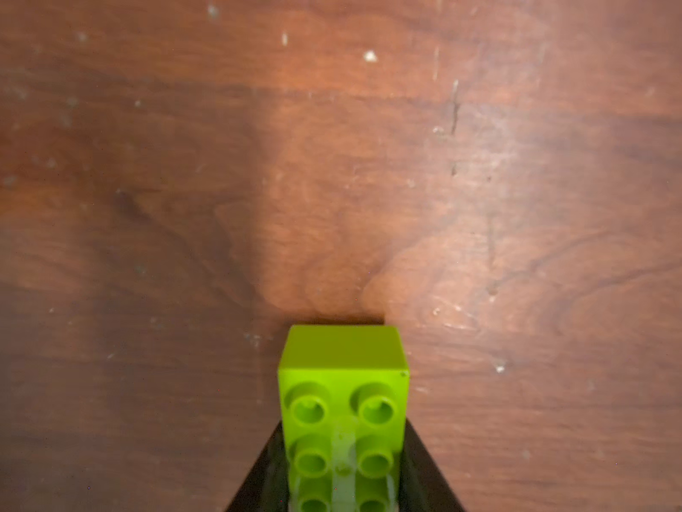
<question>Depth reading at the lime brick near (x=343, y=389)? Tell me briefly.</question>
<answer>I'd say 7.1 centimetres.</answer>
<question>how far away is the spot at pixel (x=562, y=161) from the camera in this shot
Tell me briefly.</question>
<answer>7.6 centimetres.</answer>
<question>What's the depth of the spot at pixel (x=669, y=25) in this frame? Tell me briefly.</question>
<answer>About 6.6 centimetres.</answer>
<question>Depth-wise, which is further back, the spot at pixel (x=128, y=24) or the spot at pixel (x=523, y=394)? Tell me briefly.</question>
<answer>The spot at pixel (x=523, y=394) lies farther out.</answer>
